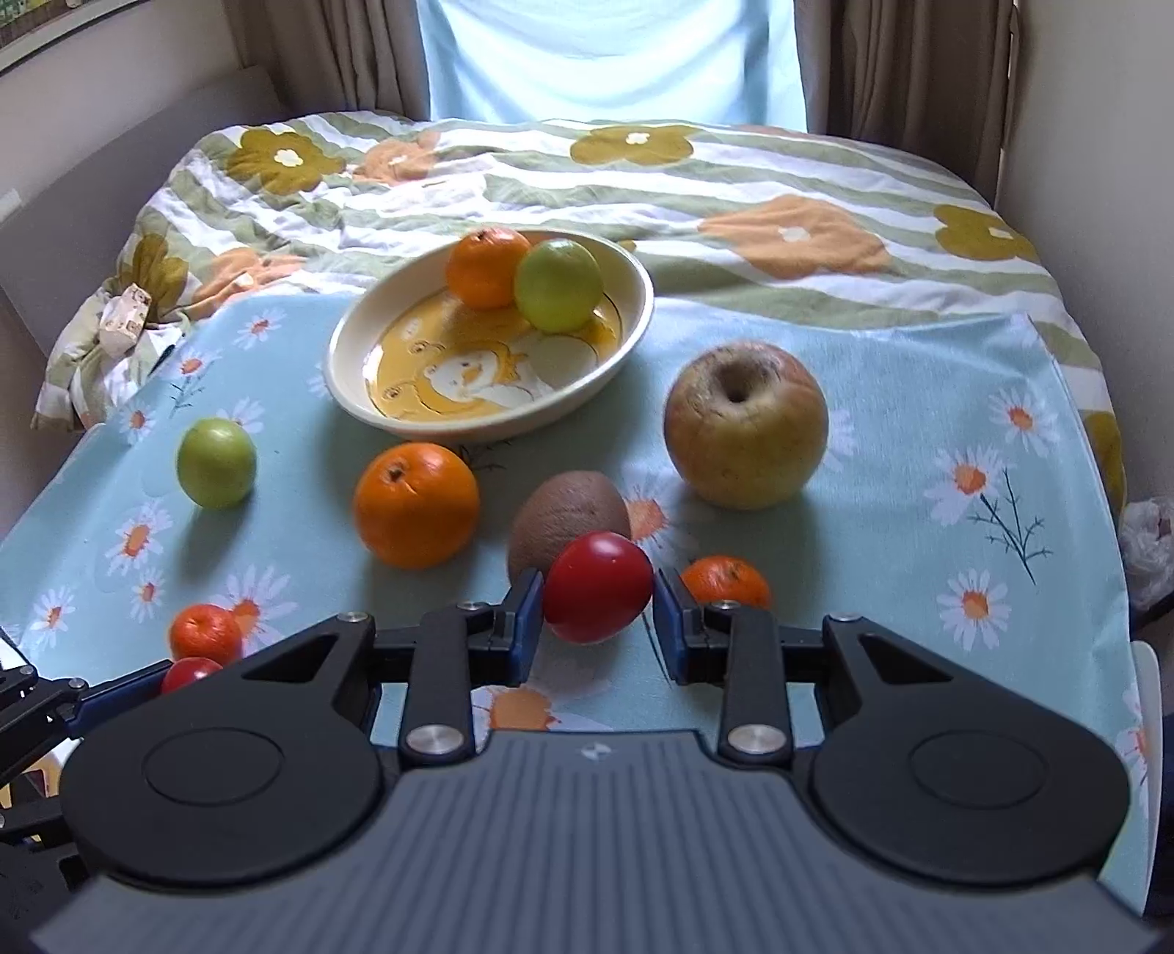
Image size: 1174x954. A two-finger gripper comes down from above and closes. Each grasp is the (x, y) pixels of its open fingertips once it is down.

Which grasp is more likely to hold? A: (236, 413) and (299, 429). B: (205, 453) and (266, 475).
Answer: B

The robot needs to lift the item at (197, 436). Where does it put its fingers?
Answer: [[191, 514], [256, 432]]

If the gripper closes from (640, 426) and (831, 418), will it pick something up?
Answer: Yes

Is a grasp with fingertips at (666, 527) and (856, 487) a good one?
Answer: No

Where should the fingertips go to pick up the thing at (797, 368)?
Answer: [[643, 420], [843, 452]]

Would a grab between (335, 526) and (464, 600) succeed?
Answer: No

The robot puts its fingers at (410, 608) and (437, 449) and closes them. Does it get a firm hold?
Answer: No

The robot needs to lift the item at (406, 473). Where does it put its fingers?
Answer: [[342, 527], [517, 511]]

